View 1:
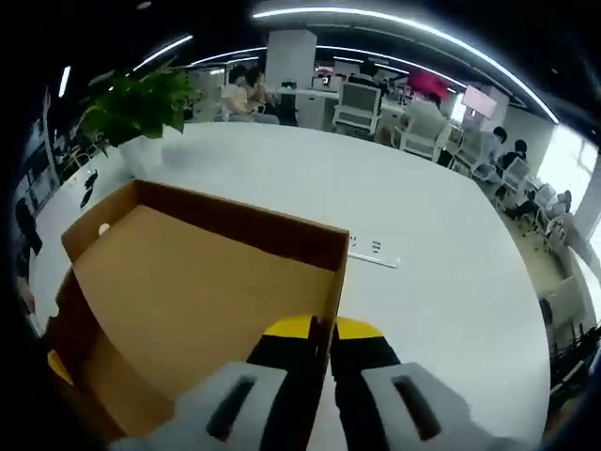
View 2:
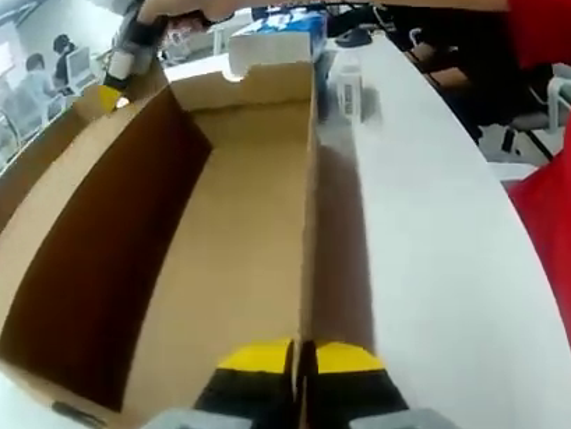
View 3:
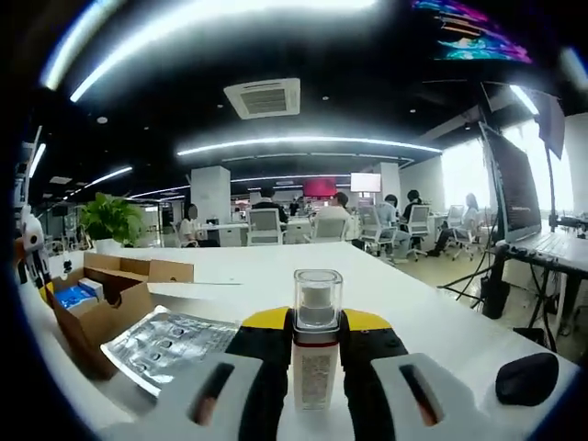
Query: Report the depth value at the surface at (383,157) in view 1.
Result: Approx. 63.5 centimetres.
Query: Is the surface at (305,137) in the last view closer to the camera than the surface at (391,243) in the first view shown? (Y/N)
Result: N.
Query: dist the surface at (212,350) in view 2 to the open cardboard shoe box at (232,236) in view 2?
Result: Approx. 9.2 centimetres.
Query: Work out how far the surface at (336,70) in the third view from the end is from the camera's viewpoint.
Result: Approx. 349.1 centimetres.
